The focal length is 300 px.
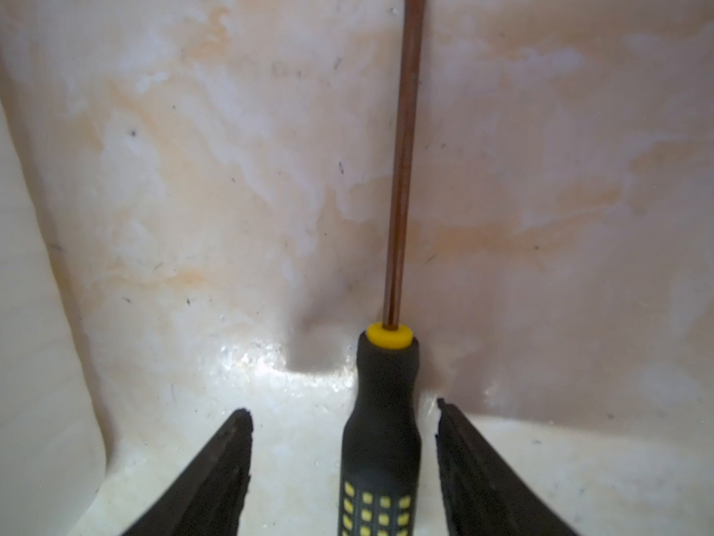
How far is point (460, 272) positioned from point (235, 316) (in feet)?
0.25

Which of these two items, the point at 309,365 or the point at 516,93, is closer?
the point at 516,93

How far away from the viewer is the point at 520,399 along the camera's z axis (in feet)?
0.33

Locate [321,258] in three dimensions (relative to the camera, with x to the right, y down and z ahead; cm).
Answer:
(-1.2, -0.3, 9.6)

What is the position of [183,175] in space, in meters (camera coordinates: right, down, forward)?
(-0.058, -0.028, 0.095)

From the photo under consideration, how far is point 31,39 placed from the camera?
90 mm

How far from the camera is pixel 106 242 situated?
10.5 centimetres

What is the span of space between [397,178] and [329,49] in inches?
1.48

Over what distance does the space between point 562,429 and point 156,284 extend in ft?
0.48

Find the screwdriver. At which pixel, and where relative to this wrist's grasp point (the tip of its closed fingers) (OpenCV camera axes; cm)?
(379, 440), offset (0.8, -0.5, -1.0)

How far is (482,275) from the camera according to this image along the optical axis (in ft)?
0.30

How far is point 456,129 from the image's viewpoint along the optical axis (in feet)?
0.27

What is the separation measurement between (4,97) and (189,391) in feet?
0.39

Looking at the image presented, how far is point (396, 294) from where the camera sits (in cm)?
9.3

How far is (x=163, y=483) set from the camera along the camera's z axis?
13.1cm

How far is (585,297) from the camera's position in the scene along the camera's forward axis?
89mm

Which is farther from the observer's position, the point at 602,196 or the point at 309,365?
the point at 309,365
